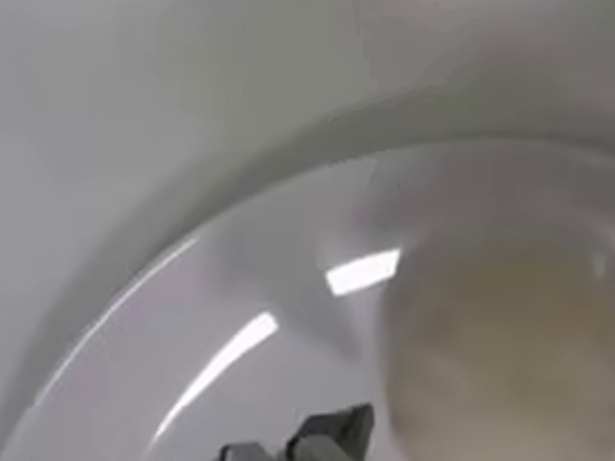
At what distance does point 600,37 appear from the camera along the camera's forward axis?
247 mm

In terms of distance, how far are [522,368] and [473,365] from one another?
16mm

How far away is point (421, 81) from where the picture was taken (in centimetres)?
25.4

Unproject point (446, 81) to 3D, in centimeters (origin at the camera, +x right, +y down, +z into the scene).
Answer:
(4.7, -5.1, 25.3)

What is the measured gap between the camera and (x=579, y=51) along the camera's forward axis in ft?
0.813

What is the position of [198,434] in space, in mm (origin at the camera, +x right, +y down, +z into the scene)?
(-33, 65, 251)

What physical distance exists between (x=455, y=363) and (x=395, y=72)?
0.100 meters

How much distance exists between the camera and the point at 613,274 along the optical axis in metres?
0.236

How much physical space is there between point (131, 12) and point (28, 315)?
0.104m

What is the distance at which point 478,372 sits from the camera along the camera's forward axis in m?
0.244

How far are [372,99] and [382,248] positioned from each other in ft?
0.171

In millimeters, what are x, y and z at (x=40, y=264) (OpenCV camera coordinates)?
(-83, 11, 267)

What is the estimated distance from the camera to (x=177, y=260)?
0.792ft

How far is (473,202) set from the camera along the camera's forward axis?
23.5cm

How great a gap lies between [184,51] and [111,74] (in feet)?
0.081

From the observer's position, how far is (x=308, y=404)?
25.0 cm

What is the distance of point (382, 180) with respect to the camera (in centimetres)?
23.2

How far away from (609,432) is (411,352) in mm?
73
